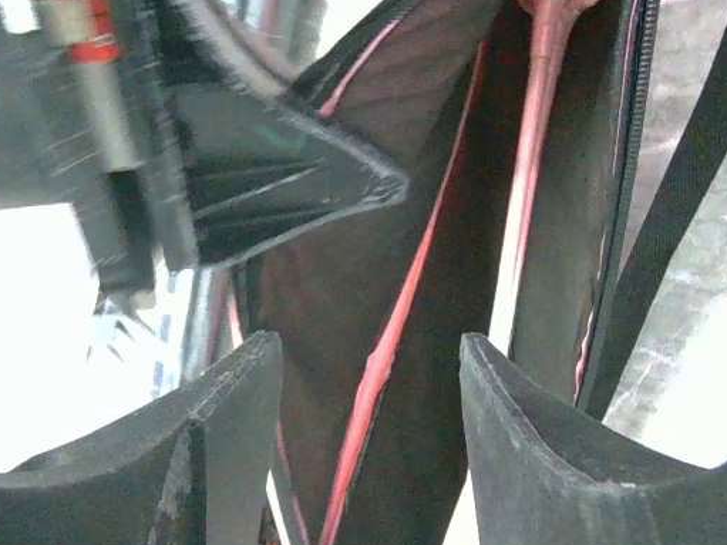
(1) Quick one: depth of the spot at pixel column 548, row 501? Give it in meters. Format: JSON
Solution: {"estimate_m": 0.065}
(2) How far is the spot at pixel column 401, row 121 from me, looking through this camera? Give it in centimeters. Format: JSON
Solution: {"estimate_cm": 20.4}
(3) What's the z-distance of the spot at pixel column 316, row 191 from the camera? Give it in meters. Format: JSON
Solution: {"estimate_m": 0.206}
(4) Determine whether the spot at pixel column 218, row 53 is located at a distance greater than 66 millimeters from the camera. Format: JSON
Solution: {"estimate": true}
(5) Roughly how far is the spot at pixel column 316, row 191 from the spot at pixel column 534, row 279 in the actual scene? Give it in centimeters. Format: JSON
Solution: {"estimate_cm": 10.3}
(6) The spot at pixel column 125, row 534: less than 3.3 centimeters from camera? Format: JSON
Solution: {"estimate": false}
